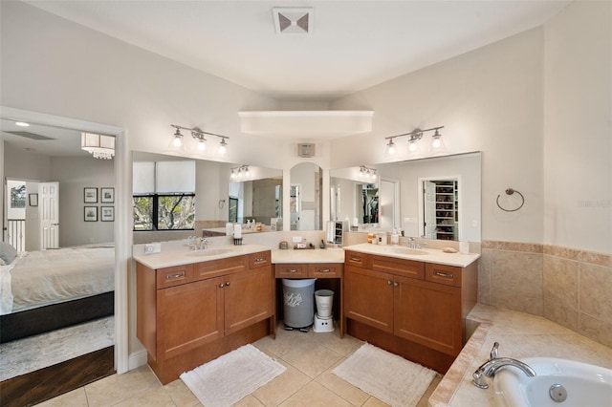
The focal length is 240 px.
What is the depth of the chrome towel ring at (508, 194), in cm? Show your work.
Opposite edges: (495, 200), (525, 200)
Physical span ≈ 25.7 cm
Span in the image = 525 − 495 = 30 px
Depth = focal length × physical span ÷ span in the image = 240 × 25.7 ÷ 30 = 205.6 cm
